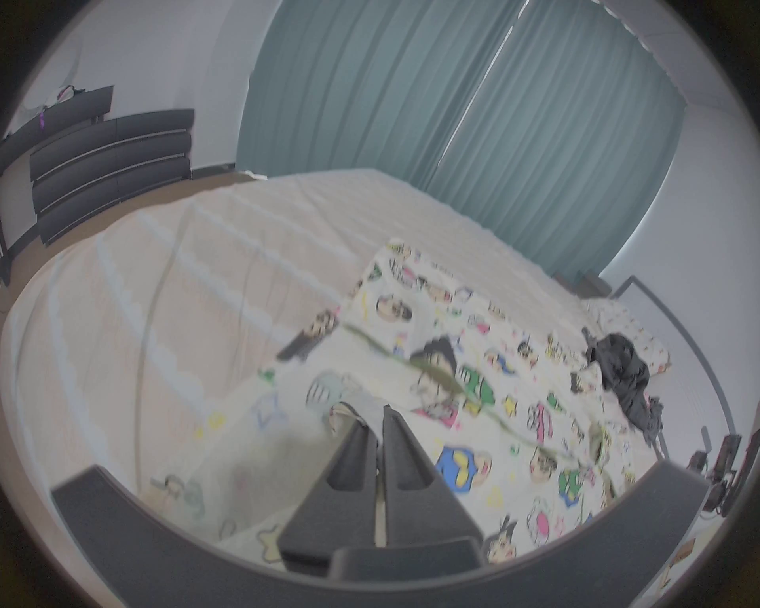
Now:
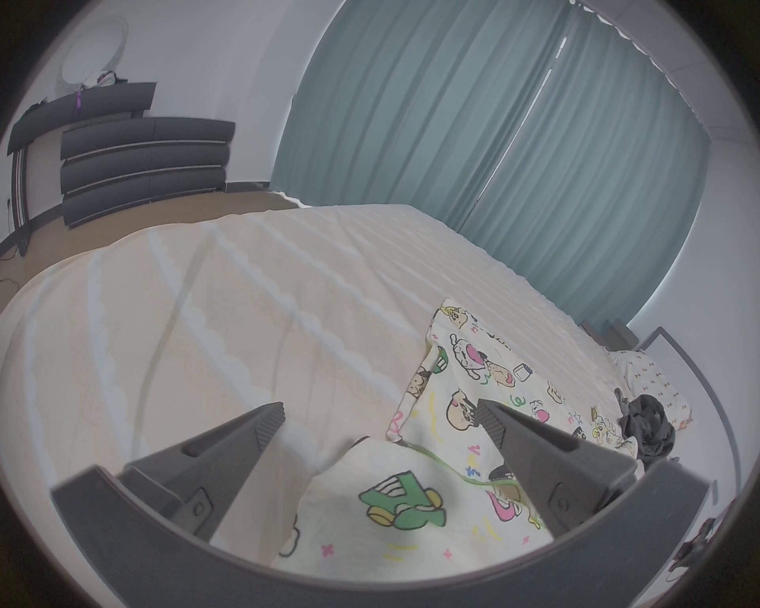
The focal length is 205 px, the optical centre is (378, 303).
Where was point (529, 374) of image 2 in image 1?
[469, 295]
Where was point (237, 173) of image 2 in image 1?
[201, 159]
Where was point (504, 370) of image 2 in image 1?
[443, 289]
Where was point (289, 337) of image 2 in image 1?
[255, 263]
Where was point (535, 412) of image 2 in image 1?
[472, 322]
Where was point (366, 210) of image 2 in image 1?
[326, 175]
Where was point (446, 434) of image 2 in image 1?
[376, 322]
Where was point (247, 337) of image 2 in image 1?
[226, 264]
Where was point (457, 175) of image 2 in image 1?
[420, 136]
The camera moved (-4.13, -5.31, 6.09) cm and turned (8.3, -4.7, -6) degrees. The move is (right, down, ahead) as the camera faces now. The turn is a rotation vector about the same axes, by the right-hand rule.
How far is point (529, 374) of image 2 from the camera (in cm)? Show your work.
In image 1: (469, 295)
Lens distortion: too large to triangulate
Estimated depth ≈ 24.7 cm
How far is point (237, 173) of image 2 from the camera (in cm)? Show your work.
In image 1: (201, 159)
Lens distortion: too large to triangulate
Estimated depth ≈ 127.4 cm
